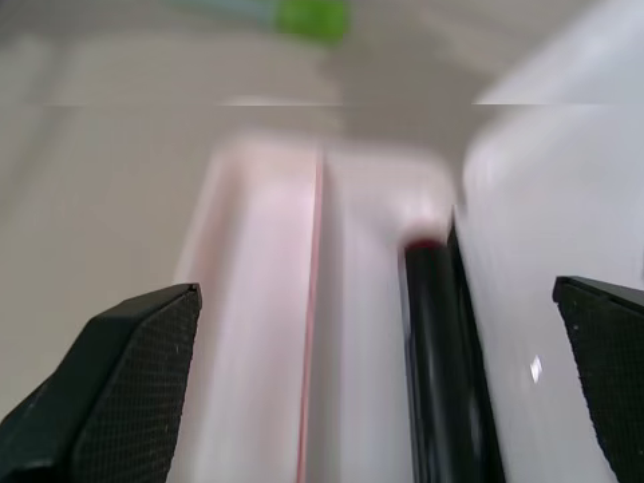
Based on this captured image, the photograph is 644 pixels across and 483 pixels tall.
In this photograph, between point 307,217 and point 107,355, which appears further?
point 307,217

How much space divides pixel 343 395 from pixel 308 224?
76 mm

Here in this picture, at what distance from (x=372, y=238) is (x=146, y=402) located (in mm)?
143

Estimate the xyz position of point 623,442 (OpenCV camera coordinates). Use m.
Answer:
(0.046, 0.031, 0.078)

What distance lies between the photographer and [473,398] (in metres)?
0.147

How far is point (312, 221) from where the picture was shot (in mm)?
213

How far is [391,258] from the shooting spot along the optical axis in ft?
0.655

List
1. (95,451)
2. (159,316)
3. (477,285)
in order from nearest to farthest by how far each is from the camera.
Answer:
(95,451)
(159,316)
(477,285)

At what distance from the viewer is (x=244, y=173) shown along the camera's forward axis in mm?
231

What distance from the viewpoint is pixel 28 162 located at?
229 mm

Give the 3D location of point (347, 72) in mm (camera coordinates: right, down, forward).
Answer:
(15, -94, 302)

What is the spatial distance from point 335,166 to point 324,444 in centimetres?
12.9

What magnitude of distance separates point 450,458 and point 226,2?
0.311 meters

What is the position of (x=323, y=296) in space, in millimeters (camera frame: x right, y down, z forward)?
(1, 19, 187)

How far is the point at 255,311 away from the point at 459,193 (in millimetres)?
102

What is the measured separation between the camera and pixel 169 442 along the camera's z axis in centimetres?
8.3

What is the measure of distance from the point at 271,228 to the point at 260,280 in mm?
27

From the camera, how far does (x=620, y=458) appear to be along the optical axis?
78 millimetres

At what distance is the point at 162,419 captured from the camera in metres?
0.080

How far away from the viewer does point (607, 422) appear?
8.2cm

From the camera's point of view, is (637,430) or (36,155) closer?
(637,430)

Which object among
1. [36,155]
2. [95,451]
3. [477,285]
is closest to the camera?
[95,451]

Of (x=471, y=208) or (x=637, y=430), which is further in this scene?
(x=471, y=208)
